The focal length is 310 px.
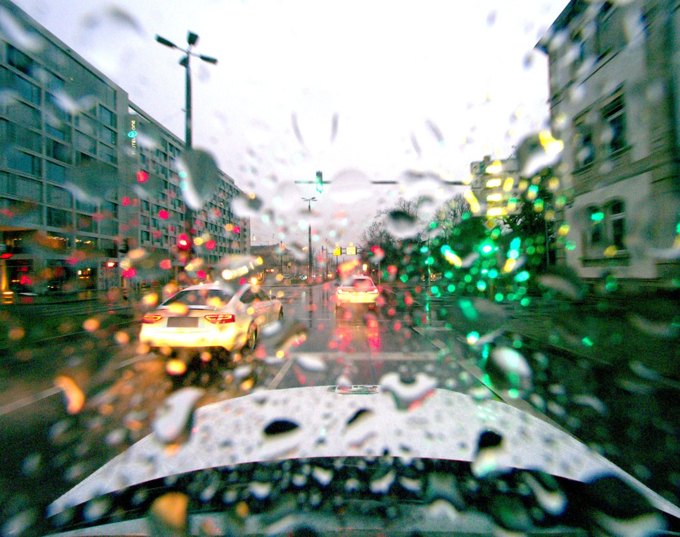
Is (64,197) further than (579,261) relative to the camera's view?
Yes

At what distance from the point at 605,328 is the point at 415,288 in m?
43.3

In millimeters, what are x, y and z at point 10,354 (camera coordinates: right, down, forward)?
(-6618, 1700, 6414)

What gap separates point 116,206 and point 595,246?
65.1m

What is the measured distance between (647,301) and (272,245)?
40389mm

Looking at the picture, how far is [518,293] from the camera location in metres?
16.1

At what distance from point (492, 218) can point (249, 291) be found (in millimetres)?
10150

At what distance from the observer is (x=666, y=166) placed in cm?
900

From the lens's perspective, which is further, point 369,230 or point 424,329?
point 369,230

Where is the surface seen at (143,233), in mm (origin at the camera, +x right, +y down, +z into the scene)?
(-35966, -6228, 57718)

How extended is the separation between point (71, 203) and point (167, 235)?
19523 mm

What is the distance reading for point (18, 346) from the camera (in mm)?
6687

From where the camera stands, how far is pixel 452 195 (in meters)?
12.4

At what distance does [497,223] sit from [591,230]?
4019 millimetres

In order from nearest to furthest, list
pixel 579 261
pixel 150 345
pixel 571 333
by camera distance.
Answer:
pixel 150 345 → pixel 571 333 → pixel 579 261

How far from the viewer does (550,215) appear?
11.4 m

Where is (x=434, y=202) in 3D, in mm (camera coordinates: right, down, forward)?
(3969, -2722, 12808)

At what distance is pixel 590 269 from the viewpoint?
483 inches

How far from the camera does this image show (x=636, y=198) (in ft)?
33.2

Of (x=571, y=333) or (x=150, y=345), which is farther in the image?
(x=571, y=333)

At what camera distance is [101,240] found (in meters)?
51.0

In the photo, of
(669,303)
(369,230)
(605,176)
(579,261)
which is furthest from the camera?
(369,230)

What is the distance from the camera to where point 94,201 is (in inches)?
1975
